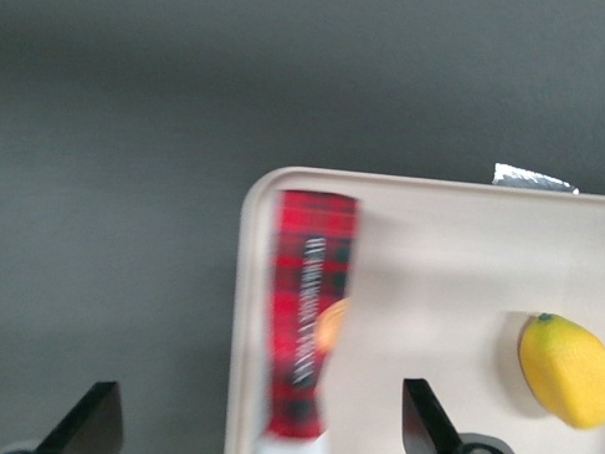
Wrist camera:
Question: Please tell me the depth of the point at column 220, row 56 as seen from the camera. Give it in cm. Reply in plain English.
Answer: The point at column 220, row 56 is at a depth of 32.6 cm.

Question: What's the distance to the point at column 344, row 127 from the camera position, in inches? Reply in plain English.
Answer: The camera is separated from the point at column 344, row 127 by 13.4 in.

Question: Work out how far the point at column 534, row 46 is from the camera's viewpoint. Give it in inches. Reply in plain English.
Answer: Measured from the camera, the point at column 534, row 46 is 14.2 in away.

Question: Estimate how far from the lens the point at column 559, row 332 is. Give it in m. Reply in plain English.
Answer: Looking through the camera, the point at column 559, row 332 is about 0.329 m away.

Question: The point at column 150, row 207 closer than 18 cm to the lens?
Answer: no

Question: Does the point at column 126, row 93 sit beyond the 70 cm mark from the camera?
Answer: no

